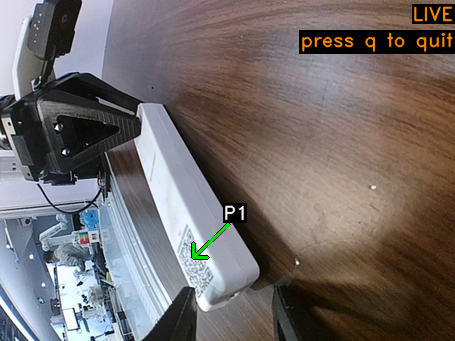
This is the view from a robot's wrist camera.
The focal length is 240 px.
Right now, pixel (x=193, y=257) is 26 millimeters from the gripper tips.
